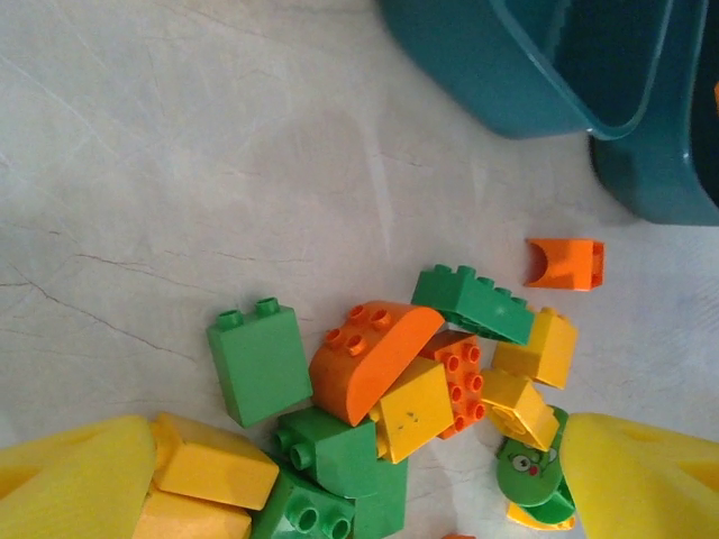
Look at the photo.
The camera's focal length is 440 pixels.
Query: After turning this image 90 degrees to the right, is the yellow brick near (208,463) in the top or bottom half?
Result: Top
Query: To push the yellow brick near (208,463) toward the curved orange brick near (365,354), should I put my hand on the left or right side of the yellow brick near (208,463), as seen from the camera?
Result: Left
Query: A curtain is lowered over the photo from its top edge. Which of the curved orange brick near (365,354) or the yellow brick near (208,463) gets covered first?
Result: The curved orange brick
